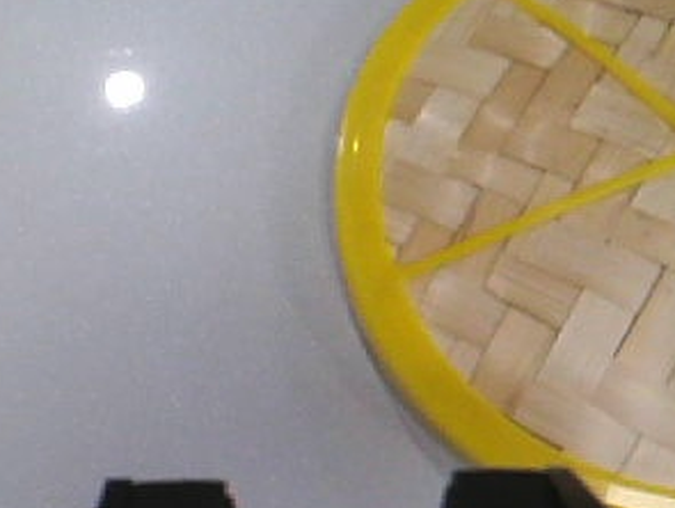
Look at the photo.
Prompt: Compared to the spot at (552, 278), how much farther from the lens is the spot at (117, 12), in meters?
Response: 0.070 m.

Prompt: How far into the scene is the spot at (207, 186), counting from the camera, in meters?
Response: 0.371 m.

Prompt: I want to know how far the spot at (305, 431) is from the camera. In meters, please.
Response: 0.339 m.

